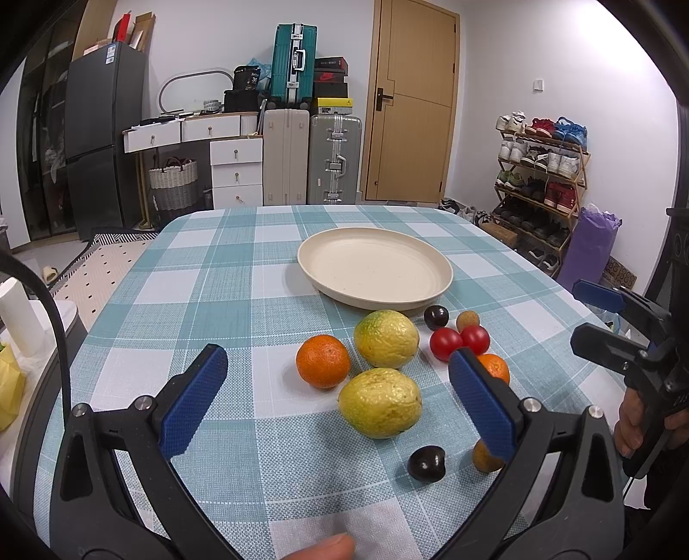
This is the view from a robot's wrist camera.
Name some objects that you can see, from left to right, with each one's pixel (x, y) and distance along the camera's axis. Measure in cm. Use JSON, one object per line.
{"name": "white wicker basket", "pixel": [174, 186], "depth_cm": 139.6}
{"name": "silver suitcase", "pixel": [286, 131], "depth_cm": 147.4}
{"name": "teal suitcase", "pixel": [293, 70], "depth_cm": 130.1}
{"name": "orange fruit", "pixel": [323, 362], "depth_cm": 17.5}
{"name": "silver suitcase", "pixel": [334, 148], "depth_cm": 158.6}
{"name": "beige round plate", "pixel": [373, 269], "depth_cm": 34.6}
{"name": "dark purple plum", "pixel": [426, 464], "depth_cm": 11.6}
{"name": "dark purple plum", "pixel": [436, 317], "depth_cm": 24.3}
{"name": "red tomato", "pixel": [443, 341], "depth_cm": 20.8}
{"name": "brown round fruit", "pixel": [466, 318], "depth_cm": 23.6}
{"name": "red tomato", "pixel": [476, 337], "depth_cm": 20.6}
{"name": "brown round fruit", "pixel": [482, 459], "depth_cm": 11.6}
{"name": "orange fruit", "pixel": [497, 367], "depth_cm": 16.6}

